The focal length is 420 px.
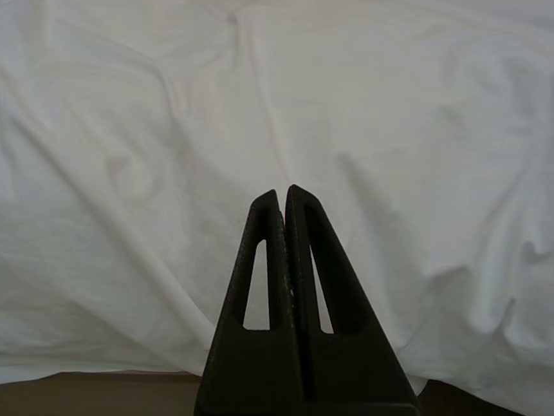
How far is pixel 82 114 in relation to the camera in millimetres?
310

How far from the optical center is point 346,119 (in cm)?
32.2

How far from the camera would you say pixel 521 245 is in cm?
31.3

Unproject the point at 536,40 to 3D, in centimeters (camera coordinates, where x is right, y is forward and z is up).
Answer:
(25.1, 42.9, 16.2)

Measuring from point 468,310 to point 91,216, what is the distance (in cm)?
28.1

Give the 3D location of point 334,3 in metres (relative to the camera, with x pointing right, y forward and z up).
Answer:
(0.058, 0.440, 0.209)

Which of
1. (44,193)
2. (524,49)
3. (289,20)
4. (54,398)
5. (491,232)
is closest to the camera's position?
(44,193)

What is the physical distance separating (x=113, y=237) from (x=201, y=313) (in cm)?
8.4

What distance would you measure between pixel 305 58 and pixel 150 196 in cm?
17.8

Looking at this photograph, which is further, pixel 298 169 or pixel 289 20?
pixel 289 20

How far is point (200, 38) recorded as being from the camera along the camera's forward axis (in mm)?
410

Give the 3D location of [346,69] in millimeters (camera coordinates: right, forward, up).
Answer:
(56, 354, 113)

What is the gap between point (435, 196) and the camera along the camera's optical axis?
310 mm

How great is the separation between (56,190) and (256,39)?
0.722ft

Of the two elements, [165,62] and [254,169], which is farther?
[165,62]

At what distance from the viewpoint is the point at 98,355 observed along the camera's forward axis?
1.235 feet

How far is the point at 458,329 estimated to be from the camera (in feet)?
1.05

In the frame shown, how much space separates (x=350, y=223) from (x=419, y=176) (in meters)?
0.06

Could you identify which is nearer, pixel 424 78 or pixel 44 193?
pixel 44 193

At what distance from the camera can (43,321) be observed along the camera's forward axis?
330mm

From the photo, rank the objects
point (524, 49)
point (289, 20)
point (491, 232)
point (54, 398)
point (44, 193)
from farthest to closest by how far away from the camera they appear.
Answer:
1. point (54, 398)
2. point (289, 20)
3. point (524, 49)
4. point (491, 232)
5. point (44, 193)

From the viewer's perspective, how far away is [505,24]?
47.5cm

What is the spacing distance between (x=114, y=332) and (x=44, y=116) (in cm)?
17.8
